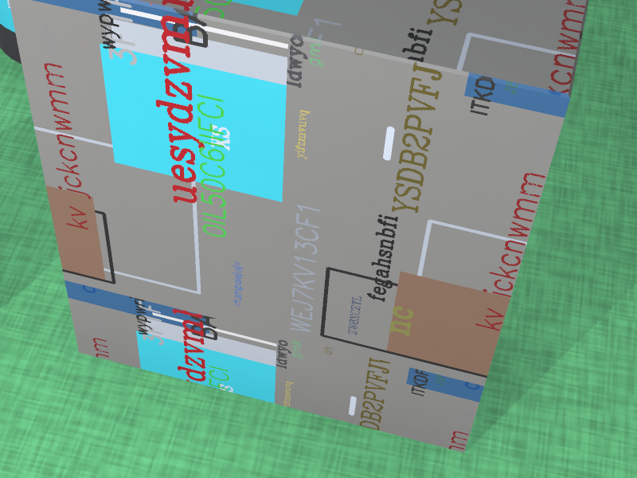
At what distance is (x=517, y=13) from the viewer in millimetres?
330

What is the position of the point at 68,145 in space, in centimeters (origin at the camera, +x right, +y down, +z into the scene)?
(-8.1, -3.0, 38.1)

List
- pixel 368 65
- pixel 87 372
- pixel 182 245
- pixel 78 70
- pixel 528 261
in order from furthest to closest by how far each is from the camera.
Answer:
pixel 528 261
pixel 87 372
pixel 182 245
pixel 78 70
pixel 368 65

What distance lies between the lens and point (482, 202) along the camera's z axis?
0.350 m

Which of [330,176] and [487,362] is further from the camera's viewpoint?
[487,362]

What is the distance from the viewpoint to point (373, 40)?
320 mm

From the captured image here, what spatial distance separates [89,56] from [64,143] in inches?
1.69

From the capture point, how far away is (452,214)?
0.357m

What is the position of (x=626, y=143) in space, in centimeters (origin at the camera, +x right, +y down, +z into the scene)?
(15.1, -4.7, 57.3)

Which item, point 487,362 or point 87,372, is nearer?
point 487,362

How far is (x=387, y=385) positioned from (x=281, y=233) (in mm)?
86

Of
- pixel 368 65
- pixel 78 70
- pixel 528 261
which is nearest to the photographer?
pixel 368 65

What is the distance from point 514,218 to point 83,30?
139 millimetres

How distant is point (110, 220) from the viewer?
0.406 meters

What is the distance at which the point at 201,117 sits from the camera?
354 mm

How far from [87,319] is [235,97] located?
15.2cm

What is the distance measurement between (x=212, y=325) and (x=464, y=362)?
95mm

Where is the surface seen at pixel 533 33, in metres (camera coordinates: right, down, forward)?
(0.060, -0.057, 0.325)

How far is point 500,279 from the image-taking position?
37.4 centimetres

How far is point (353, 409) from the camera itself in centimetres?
45.8

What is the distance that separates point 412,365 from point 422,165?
10.4 centimetres

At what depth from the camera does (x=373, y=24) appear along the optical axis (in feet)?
1.064

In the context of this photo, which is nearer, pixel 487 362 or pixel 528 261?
pixel 487 362
